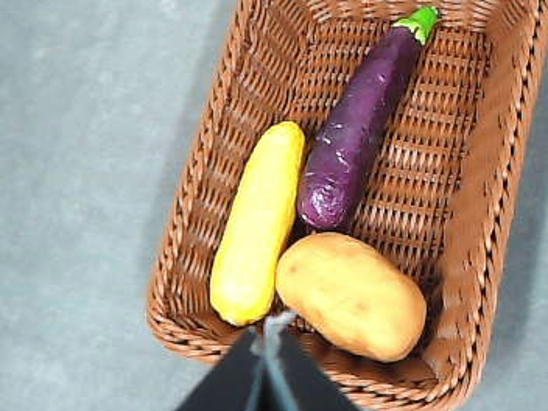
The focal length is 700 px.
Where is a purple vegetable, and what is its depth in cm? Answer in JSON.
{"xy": [349, 139], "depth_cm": 41.9}
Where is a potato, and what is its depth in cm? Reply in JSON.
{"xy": [346, 288], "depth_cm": 37.7}
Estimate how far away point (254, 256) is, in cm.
41.0
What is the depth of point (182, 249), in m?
0.42
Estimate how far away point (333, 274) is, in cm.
38.0
